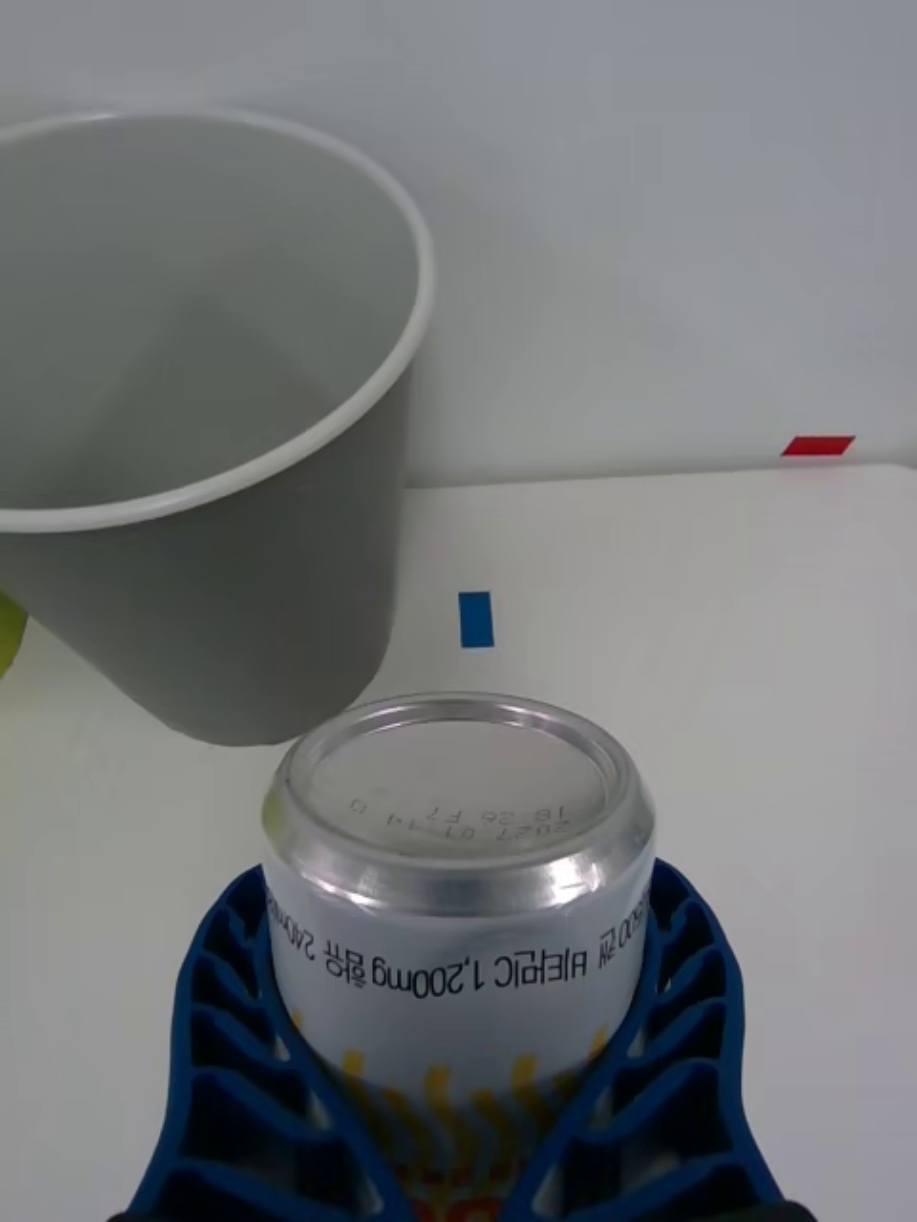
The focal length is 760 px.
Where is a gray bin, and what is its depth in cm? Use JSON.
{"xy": [190, 440], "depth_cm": 42.0}
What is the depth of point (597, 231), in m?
0.357
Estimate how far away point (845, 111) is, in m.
0.317
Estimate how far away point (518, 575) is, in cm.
46.2
